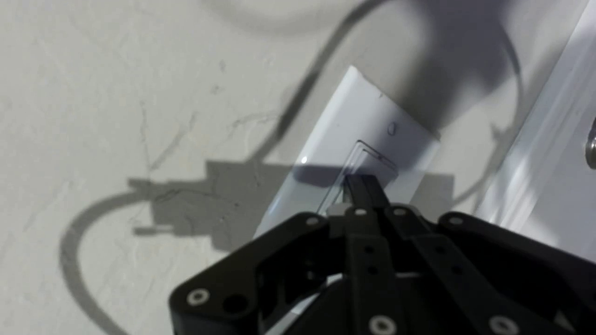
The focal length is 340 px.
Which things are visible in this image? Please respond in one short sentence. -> A black gripper, a white switch plate, a pale wall, white trim and part of a shiny metal object are visible.
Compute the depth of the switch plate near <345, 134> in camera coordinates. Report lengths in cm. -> 16.9
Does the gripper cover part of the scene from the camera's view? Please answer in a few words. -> Yes, it does.
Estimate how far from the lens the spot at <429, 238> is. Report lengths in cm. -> 10.4
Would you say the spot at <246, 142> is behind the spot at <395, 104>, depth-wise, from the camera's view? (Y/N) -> N.
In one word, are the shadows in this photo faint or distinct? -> Distinct
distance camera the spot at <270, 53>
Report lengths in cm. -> 14.7
